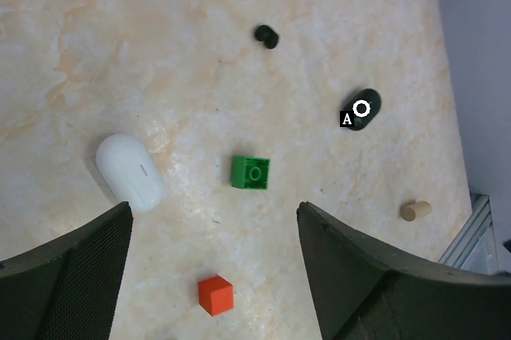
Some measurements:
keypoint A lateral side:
right
